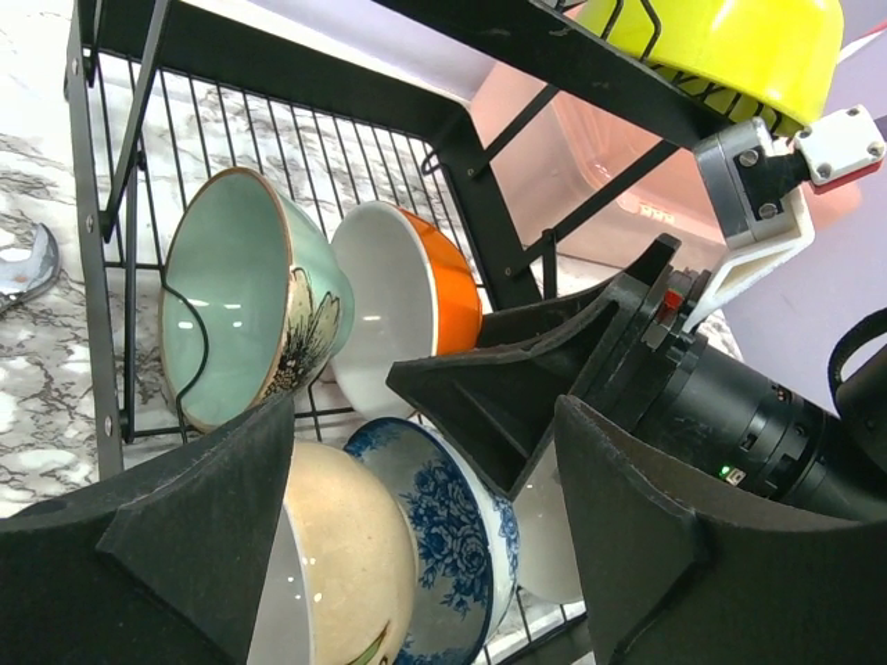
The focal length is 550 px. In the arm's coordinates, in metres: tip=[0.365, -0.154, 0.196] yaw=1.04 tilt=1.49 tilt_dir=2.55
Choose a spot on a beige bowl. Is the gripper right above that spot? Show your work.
Beige bowl: pixel (352, 529)
Going straight down, the gripper lands at: (321, 477)
Gap right in the picture: about 0.012 m
Gap up in the picture: about -0.017 m
Picture right, in the arm's axes = (cos(yaw), sin(yaw)) = (cos(1.04), sin(1.04)) = (0.506, 0.862)
Picture up, in the arm's axes = (-sin(yaw), cos(yaw)) = (-0.862, 0.506)
Move = gap right * picture right + gap up * picture up = 0.012 * (0.506, 0.862) + (-0.017) * (-0.862, 0.506) = (0.021, 0.002) m
Goal = tip + move = (0.365, -0.154) + (0.021, 0.002) = (0.386, -0.152) m
Length of the move = sqrt(0.021^2 + 0.002^2) = 0.021 m
Lined up (within 0.02 m)? 0.021 >= 0.02, so no
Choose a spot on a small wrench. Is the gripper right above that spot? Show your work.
Small wrench: pixel (25, 277)
Going straight down, the gripper lands at: (321, 477)
Gap right in the picture: about -0.124 m
Gap up in the picture: about 0.102 m
Picture right, in the arm's axes = (cos(yaw), sin(yaw)) = (cos(1.04), sin(1.04)) = (0.506, 0.862)
Picture up, in the arm's axes = (-sin(yaw), cos(yaw)) = (-0.862, 0.506)
Move = gap right * picture right + gap up * picture up = -0.124 * (0.506, 0.862) + 0.102 * (-0.862, 0.506) = (-0.151, -0.055) m
Goal = tip + move = (0.365, -0.154) + (-0.151, -0.055) = (0.214, -0.209) m
Length of the move = sqrt((-0.151)^2 + (-0.055)^2) = 0.161 m
Lined up (within 0.02 m)? 0.161 >= 0.02, so no
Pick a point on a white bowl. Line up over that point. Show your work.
White bowl: pixel (549, 571)
Going straight down, the gripper lands at: (321, 477)
Gap right in the picture: about 0.183 m
Gap up in the picture: about 0.001 m
Picture right, in the arm's axes = (cos(yaw), sin(yaw)) = (cos(1.04), sin(1.04)) = (0.506, 0.862)
Picture up, in the arm's axes = (-sin(yaw), cos(yaw)) = (-0.862, 0.506)
Move = gap right * picture right + gap up * picture up = 0.183 * (0.506, 0.862) + 0.001 * (-0.862, 0.506) = (0.092, 0.158) m
Goal = tip + move = (0.365, -0.154) + (0.092, 0.158) = (0.457, 0.004) m
Length of the move = sqrt(0.092^2 + 0.158^2) = 0.183 m
Lined up before the move (within 0.02 m)? 0.183 >= 0.02, so no
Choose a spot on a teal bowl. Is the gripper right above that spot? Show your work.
Teal bowl: pixel (251, 262)
Going straight down, the gripper lands at: (321, 477)
Gap right in the picture: about -0.036 m
Gap up in the picture: about 0.110 m
Picture right, in the arm's axes = (cos(yaw), sin(yaw)) = (cos(1.04), sin(1.04)) = (0.506, 0.862)
Picture up, in the arm's axes = (-sin(yaw), cos(yaw)) = (-0.862, 0.506)
Move = gap right * picture right + gap up * picture up = -0.036 * (0.506, 0.862) + 0.110 * (-0.862, 0.506) = (-0.113, 0.025) m
Goal = tip + move = (0.365, -0.154) + (-0.113, 0.025) = (0.252, -0.129) m
Length of the move = sqrt((-0.113)^2 + 0.025^2) = 0.116 m
Lined up (within 0.02 m)? 0.116 >= 0.02, so no
